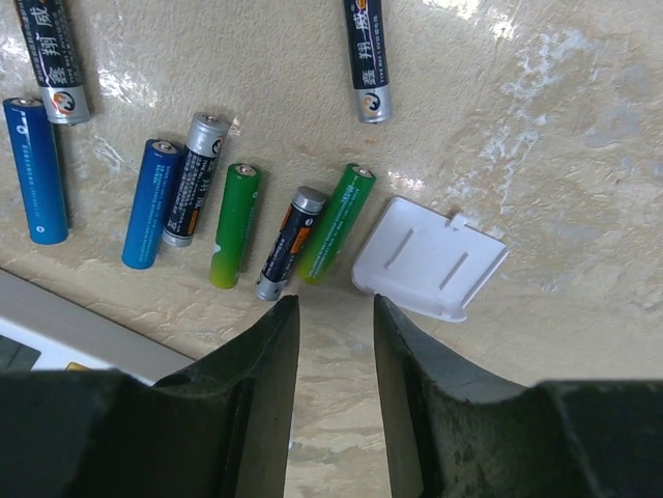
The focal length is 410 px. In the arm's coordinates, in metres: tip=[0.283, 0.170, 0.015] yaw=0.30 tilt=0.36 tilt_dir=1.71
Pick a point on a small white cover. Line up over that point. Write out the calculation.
Small white cover: at (425, 259)
Going straight down, the gripper lands at: (335, 294)
Error right in the picture: about 0.032 m
Error up in the picture: about 0.015 m
Picture right, in the arm's axes = (cos(yaw), sin(yaw)) = (cos(0.30), sin(0.30)) = (0.955, 0.296)
Picture up, in the arm's axes = (-sin(yaw), cos(yaw)) = (-0.296, 0.955)
Move = error right * picture right + error up * picture up = 0.032 * (0.955, 0.296) + 0.015 * (-0.296, 0.955) = (0.026, 0.024) m
New position = tip + move = (0.283, 0.170) + (0.026, 0.024) = (0.309, 0.194) m
Distance to move = sqrt(0.026^2 + 0.024^2) = 0.035 m
Lined up to begin with (within 0.02 m)? 0.035 >= 0.02, so no
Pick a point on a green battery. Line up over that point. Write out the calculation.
Green battery: at (325, 243)
Going straight down, the gripper lands at: (335, 294)
Error right in the picture: about -0.004 m
Error up in the picture: about 0.027 m
Picture right, in the arm's axes = (cos(yaw), sin(yaw)) = (cos(0.30), sin(0.30)) = (0.955, 0.296)
Picture up, in the arm's axes = (-sin(yaw), cos(yaw)) = (-0.296, 0.955)
Move = error right * picture right + error up * picture up = -0.004 * (0.955, 0.296) + 0.027 * (-0.296, 0.955) = (-0.012, 0.025) m
New position = tip + move = (0.283, 0.170) + (-0.012, 0.025) = (0.271, 0.195) m
Distance to move = sqrt((-0.012)^2 + 0.025^2) = 0.028 m
Lined up to begin with (within 0.02 m)? 0.028 >= 0.02, so no
